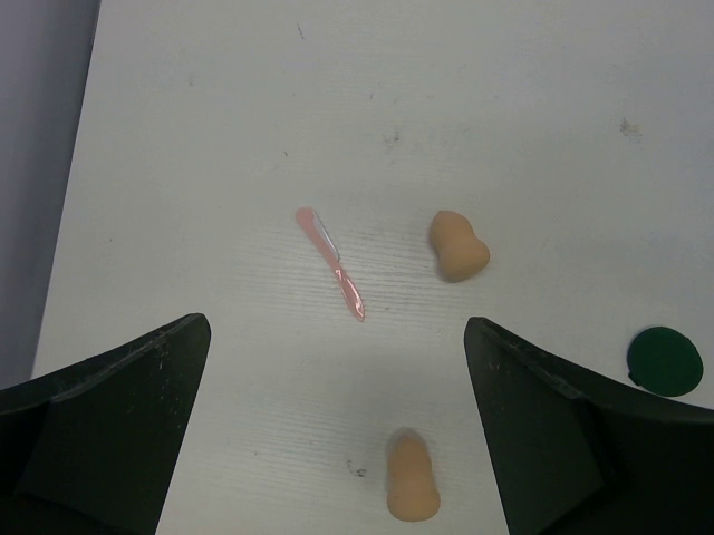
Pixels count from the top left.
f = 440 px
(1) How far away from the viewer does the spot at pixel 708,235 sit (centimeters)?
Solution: Roughly 34.1 centimeters
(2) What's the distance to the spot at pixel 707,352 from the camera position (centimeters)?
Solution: Roughly 33.1 centimeters
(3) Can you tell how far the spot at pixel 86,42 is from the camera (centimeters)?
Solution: Roughly 41.6 centimeters
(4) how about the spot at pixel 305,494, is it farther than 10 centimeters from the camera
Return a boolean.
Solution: True
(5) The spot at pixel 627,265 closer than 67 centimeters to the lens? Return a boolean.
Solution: True
